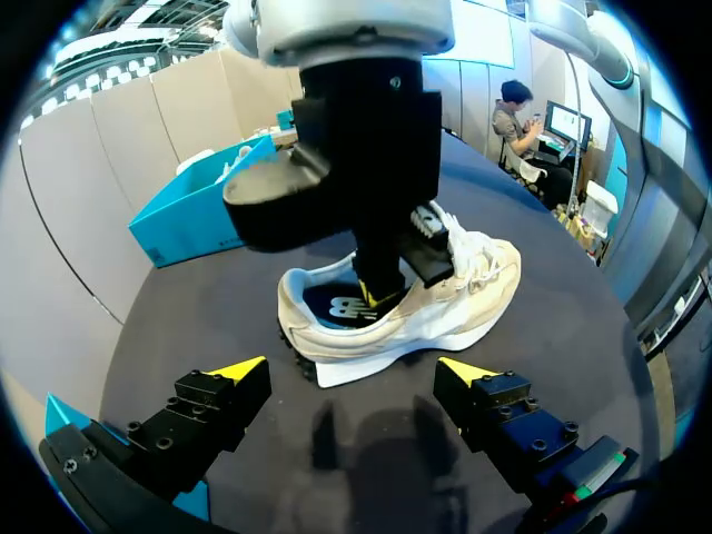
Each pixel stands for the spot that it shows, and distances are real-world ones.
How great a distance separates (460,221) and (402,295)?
0.272 m

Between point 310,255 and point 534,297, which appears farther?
point 310,255

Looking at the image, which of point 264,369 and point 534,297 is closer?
point 264,369

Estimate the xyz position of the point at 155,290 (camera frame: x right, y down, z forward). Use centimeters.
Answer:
(-43.7, 4.0, 38.1)

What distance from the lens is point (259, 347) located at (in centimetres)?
26.8

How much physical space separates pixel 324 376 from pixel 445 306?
13.4 cm

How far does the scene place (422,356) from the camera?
0.770ft

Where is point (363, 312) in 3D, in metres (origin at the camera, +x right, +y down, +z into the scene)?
(0.008, 0.034, 0.200)

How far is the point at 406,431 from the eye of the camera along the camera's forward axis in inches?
7.21

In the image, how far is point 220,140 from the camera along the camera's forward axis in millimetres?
1966

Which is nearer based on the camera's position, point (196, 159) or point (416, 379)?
point (416, 379)

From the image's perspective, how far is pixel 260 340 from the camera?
0.901 feet

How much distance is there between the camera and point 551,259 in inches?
11.46

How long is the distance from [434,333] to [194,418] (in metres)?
0.197

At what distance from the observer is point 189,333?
29.4cm

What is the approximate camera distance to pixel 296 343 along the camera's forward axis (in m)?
0.188

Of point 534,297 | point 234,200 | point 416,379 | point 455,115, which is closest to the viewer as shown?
point 234,200

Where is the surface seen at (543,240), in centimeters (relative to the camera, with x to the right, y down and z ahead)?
(34.5, -5.8, 32.3)

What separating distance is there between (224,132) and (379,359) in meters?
2.761

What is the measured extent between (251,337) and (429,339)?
0.714 ft

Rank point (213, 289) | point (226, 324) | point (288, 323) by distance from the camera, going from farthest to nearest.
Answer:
point (213, 289), point (226, 324), point (288, 323)

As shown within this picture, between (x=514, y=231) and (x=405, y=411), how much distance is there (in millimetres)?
351

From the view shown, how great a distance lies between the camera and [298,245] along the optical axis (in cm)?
10.7
